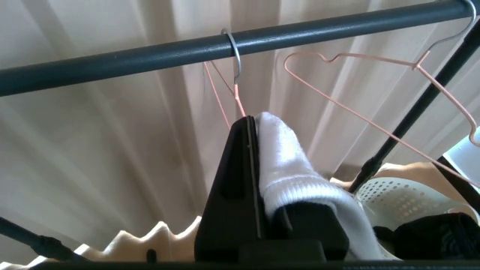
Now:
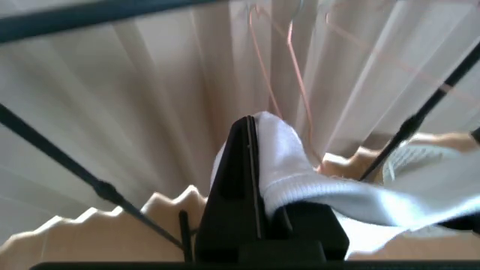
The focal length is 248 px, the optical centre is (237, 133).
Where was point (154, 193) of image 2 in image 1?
[121, 231]
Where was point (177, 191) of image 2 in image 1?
[145, 229]
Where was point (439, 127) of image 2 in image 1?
[403, 159]
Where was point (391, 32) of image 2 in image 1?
[348, 79]
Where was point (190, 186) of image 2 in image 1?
[160, 222]
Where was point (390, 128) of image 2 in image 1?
[357, 162]
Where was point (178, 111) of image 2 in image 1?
[142, 153]
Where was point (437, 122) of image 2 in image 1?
[401, 154]
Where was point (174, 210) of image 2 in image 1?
[142, 248]
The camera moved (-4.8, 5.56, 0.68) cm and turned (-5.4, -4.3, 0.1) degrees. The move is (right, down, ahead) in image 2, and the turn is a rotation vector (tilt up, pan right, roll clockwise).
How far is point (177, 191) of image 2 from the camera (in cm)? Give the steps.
Same point in image 1: (145, 229)
Lens distortion: small
Corrected for the turn = (145, 229) rotated by (5.4, 4.3, -0.1) degrees = (168, 201)
Parallax in y = 201 − 191 = 10 px
Pixels from centre = 201 − 133 = 68 px
Depth = (focal length × move down − pixels from centre × move ahead) / parallax = (248 × 5.56 − 68 × 0.68) / 10 = (1378.88 − 46.24) / 10 = 1332.64 / 10 = 133.3 cm
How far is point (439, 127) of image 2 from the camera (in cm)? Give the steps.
Same point in image 1: (403, 159)
Lens distortion: small
Corrected for the turn = (403, 159) rotated by (5.4, 4.3, -0.1) degrees = (430, 136)
Parallax in x = 430 − 439 = -9 px, too small to triangulate
Depth by eye ≈ 135.5 cm
